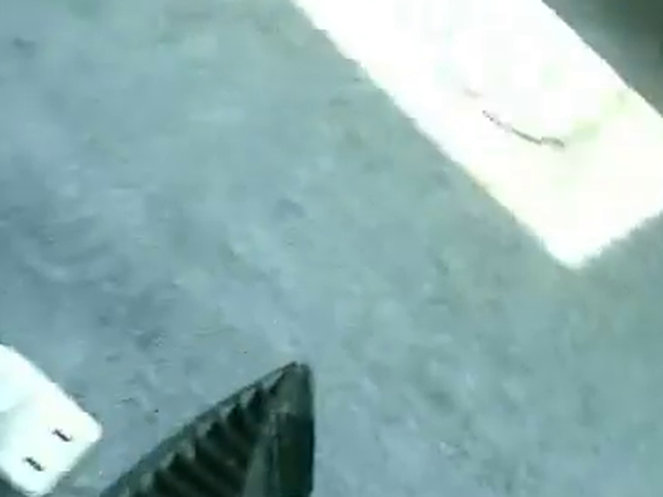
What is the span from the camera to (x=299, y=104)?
340 mm

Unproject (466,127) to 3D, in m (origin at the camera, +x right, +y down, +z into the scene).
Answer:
(0.058, -0.052, 0.352)

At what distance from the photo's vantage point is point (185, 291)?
32.0 cm

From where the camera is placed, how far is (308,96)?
0.342m

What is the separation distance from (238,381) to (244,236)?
56mm

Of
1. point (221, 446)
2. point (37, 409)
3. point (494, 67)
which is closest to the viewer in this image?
point (221, 446)

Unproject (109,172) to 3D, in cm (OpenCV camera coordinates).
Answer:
(-8.4, -2.9, 32.3)

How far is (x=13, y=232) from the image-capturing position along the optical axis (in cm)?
31.3

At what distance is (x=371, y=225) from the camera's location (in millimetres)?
337

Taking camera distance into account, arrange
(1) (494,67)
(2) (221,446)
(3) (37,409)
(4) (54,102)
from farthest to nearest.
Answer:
(1) (494,67) → (4) (54,102) → (3) (37,409) → (2) (221,446)

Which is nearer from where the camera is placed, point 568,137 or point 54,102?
point 54,102

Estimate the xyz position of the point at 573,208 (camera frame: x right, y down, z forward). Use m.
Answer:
(0.105, -0.017, 0.355)

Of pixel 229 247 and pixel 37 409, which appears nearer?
pixel 37 409

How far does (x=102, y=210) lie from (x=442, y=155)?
0.454ft

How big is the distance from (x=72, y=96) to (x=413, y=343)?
0.163m

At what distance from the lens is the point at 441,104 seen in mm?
352

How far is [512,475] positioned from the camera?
0.331 meters

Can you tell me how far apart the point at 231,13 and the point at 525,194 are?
0.144 m

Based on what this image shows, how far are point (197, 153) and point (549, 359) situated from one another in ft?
0.545

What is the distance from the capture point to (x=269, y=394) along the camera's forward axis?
0.122m

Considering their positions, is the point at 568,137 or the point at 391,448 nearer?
the point at 391,448

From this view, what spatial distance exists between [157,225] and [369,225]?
8.3 cm

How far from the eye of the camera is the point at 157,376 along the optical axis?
313 mm
